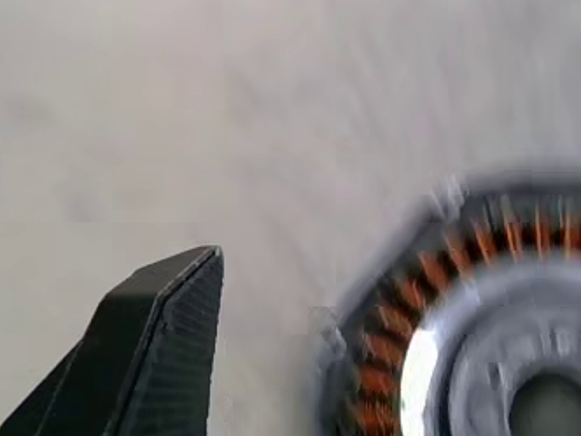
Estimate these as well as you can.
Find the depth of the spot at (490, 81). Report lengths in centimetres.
Around 16.0 cm
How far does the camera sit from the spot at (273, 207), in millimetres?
Around 157 mm
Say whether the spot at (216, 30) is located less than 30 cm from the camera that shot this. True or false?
True
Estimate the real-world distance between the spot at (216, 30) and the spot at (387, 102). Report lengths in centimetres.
Around 4.4 cm
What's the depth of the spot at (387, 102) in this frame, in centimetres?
Around 15.7 cm
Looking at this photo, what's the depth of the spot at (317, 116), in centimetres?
Around 15.8 cm
